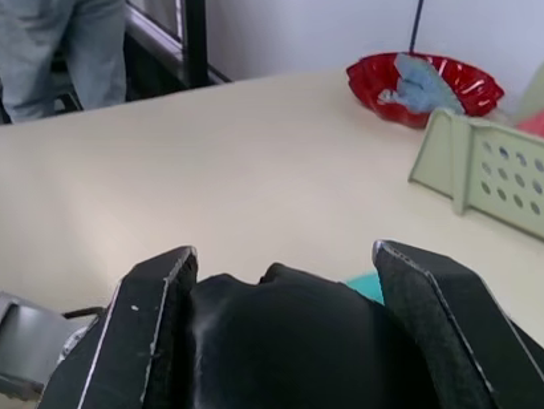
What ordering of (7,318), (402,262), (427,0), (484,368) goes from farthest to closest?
(427,0)
(7,318)
(402,262)
(484,368)

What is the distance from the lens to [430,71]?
0.84 metres

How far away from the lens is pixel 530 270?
20.55 inches

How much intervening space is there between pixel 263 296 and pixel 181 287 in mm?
14

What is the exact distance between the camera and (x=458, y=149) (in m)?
0.57

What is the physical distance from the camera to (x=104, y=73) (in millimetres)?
1288

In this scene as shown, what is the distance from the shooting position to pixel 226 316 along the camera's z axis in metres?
0.07

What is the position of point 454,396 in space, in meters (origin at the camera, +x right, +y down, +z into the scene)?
(0.024, 0.025, 0.068)

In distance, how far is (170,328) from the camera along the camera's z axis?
0.07 m

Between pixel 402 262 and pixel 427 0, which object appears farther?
pixel 427 0

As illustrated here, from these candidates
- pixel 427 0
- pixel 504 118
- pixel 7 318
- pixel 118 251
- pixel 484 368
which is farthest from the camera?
pixel 427 0

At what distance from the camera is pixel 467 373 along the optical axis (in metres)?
0.07

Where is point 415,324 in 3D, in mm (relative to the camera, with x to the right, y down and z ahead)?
(23, 19, 82)

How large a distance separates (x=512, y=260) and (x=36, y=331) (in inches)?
17.69

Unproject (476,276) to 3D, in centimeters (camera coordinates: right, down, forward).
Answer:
(3.0, 1.1, 7.7)

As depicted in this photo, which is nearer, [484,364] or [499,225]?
[484,364]

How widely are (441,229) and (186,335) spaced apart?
1.774 feet

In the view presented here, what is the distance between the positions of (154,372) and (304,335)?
0.02m

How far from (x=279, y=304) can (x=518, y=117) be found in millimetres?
748

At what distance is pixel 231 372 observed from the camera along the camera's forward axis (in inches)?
2.72

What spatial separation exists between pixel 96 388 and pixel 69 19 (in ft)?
4.20

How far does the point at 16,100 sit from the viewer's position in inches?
47.85

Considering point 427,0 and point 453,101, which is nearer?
point 453,101
